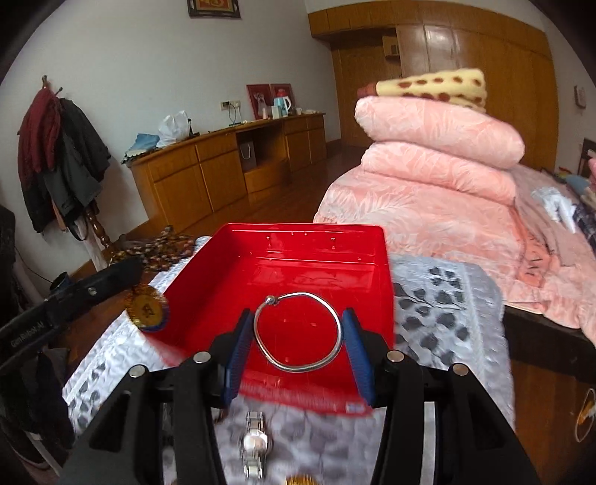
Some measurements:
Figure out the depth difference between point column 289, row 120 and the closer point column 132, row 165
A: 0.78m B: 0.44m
A
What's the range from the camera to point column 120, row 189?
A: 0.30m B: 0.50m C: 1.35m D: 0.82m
C
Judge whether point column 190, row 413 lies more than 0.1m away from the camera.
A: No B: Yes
A
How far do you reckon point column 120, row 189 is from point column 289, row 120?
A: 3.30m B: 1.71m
B
